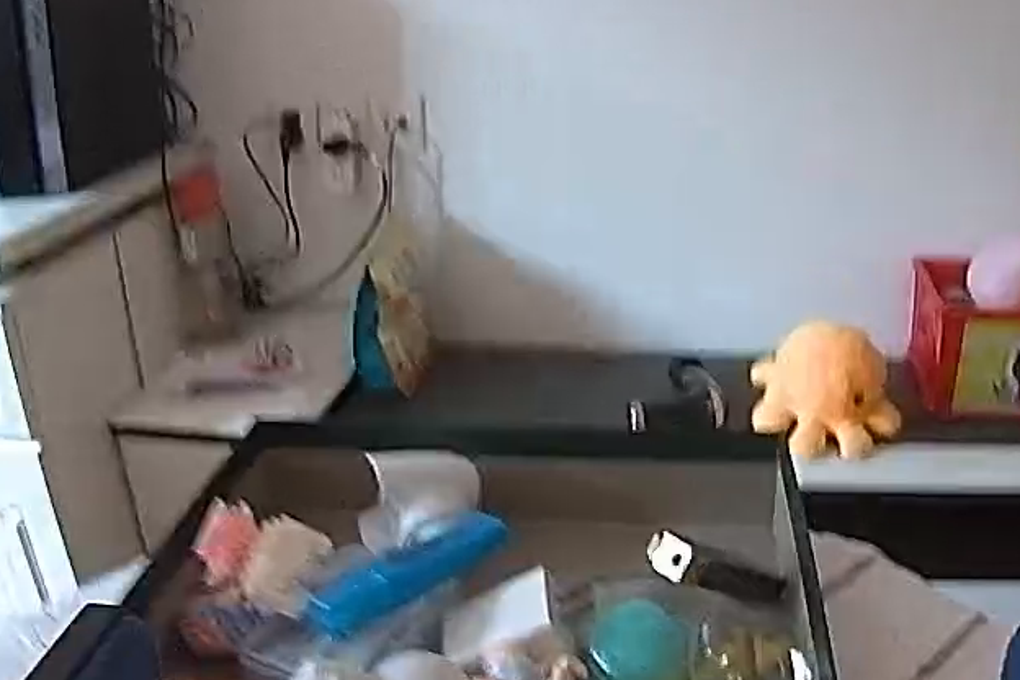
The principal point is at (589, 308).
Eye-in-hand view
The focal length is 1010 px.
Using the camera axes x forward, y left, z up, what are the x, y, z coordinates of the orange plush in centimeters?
(121.4, -30.7, -5.1)
